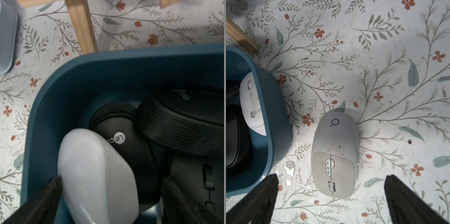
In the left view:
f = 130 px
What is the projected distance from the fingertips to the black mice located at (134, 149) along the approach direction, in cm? 1.8 centimetres
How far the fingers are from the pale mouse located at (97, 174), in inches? 0.8 inches
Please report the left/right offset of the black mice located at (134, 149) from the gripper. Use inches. Right by 0.8 inches
